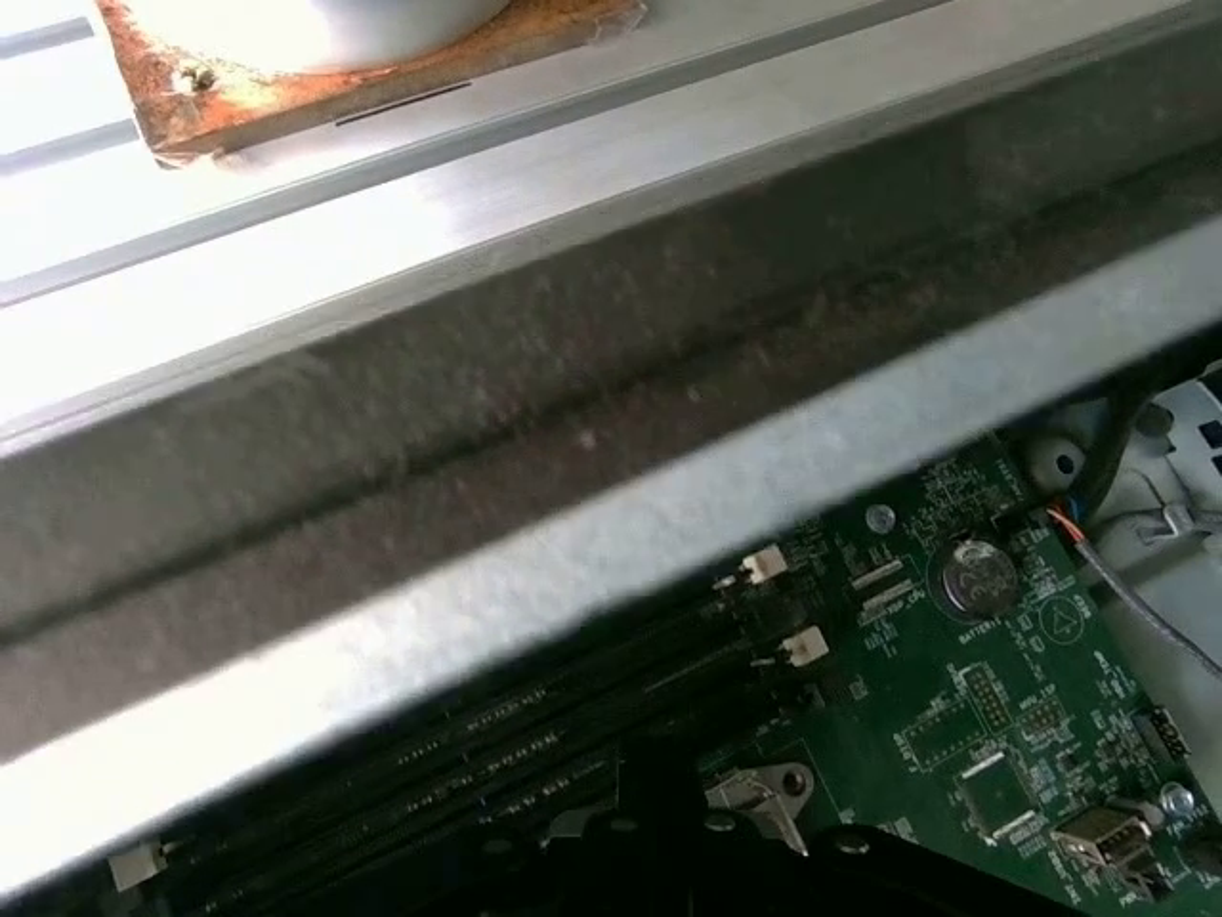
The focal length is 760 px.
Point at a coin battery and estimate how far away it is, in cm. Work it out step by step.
Location: (978, 572)
Opposite edges: (979, 537), (979, 621)
Span in pixels = 621 - 537 = 84 px
True span: about 2.1 cm
Distance = focal length * true span / span in pixels = 760 * 2.1 / 84 = 19.0 cm
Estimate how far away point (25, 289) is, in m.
0.209
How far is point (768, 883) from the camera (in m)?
0.097
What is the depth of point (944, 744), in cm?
18.6
